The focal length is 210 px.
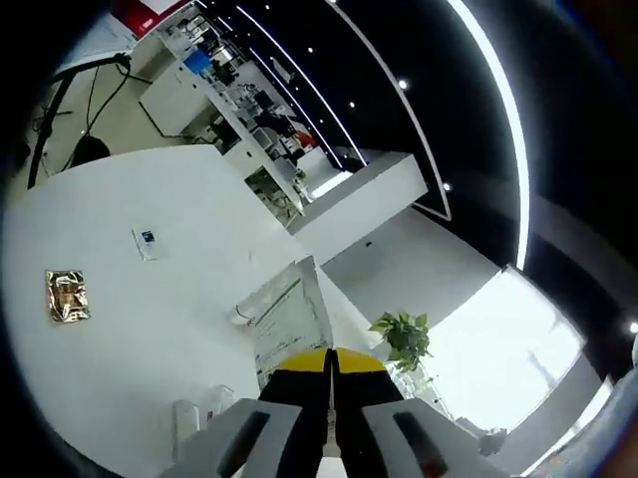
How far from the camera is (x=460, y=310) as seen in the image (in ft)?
7.288

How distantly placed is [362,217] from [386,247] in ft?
3.156

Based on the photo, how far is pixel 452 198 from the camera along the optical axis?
2.845 metres

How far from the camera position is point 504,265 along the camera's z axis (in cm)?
215.8

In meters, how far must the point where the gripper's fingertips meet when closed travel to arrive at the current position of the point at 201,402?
0.222

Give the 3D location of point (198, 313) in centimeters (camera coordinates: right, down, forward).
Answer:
(-21.3, 10.1, 28.8)

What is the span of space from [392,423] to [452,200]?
355.3 centimetres

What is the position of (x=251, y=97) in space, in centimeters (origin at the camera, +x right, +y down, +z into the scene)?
(-195.4, -392.6, 401.3)

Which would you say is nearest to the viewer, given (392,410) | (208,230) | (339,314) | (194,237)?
(392,410)

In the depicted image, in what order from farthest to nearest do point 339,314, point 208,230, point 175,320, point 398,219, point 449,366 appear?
point 398,219 → point 449,366 → point 339,314 → point 208,230 → point 175,320

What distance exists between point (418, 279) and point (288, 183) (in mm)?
2474

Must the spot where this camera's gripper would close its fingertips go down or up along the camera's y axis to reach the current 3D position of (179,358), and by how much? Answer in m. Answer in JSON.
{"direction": "down", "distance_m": 0.092}

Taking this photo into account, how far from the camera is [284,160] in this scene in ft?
10.619

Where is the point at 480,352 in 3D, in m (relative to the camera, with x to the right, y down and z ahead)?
(1.732, 1.143, 1.724)

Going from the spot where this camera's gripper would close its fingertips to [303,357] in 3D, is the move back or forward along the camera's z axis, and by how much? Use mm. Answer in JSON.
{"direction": "back", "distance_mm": 26}

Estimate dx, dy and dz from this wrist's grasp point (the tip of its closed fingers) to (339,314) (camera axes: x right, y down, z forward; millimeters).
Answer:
(58, 274, 932)

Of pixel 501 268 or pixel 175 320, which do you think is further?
pixel 501 268

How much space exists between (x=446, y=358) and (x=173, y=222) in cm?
265.3

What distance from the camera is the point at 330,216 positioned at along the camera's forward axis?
112.06 inches

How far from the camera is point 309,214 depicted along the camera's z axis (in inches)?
117.31

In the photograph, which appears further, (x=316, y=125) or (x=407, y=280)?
(x=316, y=125)

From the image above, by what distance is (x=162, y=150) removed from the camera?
40.6 centimetres

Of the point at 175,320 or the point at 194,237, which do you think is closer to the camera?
the point at 175,320

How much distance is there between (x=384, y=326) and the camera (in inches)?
44.86

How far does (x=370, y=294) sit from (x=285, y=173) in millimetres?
2399

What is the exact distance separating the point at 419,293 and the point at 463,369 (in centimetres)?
126.8

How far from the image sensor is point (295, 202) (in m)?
2.603
